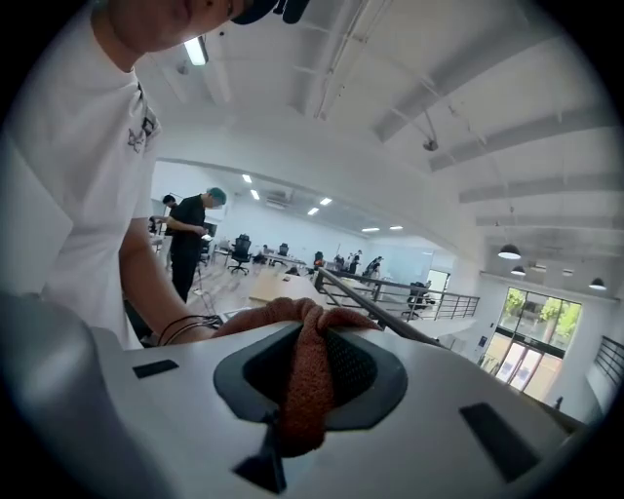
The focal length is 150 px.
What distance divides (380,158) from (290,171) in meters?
1.727

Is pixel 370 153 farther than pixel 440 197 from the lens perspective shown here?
No

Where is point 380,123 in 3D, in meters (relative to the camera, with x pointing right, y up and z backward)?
(1.160, 2.183, -1.945)

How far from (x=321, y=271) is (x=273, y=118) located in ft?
8.399

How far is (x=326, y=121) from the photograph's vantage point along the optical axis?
2.023 meters

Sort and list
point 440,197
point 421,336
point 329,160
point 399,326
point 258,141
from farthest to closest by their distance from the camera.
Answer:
point 440,197 → point 329,160 → point 258,141 → point 399,326 → point 421,336

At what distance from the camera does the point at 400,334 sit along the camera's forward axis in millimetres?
693

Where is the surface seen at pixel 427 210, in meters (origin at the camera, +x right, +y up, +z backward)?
(2.530, 0.875, -2.732)

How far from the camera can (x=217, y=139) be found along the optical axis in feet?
5.543

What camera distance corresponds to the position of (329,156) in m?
2.148

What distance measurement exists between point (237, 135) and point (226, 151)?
302 mm

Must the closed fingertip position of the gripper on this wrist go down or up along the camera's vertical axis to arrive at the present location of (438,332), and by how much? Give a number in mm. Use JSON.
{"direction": "down", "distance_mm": 2266}

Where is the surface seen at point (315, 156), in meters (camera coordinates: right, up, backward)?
(0.029, 1.470, -2.098)

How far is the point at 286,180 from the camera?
6.703ft

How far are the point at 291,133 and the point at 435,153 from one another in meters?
2.854

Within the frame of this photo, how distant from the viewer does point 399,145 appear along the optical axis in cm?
222.6

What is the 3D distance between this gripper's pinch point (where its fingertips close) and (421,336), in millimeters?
822

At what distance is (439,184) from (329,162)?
2865 mm

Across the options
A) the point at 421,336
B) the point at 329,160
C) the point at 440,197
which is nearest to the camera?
the point at 421,336

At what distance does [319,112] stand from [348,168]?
1.020 m

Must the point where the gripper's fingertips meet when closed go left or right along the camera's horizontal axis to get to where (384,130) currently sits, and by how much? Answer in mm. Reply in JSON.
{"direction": "right", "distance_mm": 1271}

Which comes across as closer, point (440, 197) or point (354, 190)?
point (354, 190)

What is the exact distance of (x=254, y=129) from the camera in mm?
1805

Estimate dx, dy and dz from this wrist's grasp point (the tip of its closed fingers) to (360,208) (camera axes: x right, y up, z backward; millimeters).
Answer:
(807, 762, -2303)

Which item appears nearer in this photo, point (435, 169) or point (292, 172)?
point (292, 172)

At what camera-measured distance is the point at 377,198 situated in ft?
7.970

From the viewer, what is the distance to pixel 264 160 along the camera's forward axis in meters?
1.923
